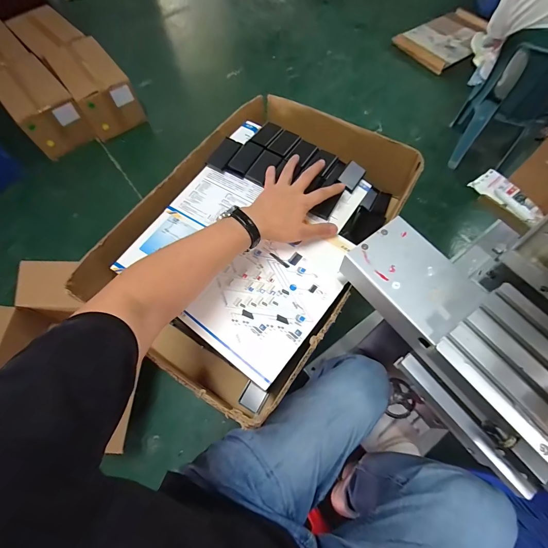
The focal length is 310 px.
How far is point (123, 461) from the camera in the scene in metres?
1.044

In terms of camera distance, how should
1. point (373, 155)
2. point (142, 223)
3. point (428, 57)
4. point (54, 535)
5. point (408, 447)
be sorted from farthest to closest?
1. point (428, 57)
2. point (408, 447)
3. point (373, 155)
4. point (142, 223)
5. point (54, 535)

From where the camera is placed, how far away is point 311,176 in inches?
21.91

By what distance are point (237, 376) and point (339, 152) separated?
0.502 m

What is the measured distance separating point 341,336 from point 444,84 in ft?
5.375

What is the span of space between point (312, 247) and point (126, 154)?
1657 mm

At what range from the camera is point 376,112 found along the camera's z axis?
176.6 cm

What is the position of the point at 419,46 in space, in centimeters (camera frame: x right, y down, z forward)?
(88.3, -138.0, 188.5)

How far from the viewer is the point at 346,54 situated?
1.970 meters

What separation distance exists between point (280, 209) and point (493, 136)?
1728 millimetres

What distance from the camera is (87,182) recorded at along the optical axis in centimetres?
159.1

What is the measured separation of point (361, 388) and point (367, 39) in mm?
2306

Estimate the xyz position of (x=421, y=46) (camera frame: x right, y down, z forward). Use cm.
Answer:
(89.4, -137.8, 188.2)

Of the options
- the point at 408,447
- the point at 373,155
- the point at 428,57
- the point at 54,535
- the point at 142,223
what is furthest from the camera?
the point at 428,57

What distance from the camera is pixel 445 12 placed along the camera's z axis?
2100mm

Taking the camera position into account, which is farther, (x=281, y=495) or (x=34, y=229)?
(x=34, y=229)

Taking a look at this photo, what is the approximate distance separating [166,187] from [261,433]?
49.3 cm

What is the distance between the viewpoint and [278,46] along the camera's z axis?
194.8 centimetres

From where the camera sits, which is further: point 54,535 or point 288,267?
point 288,267

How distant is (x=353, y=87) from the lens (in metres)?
1.867

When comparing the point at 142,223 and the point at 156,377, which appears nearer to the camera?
the point at 142,223

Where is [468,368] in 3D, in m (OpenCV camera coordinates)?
(0.212, 0.103, 0.338)

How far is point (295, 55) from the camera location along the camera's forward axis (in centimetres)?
192.6
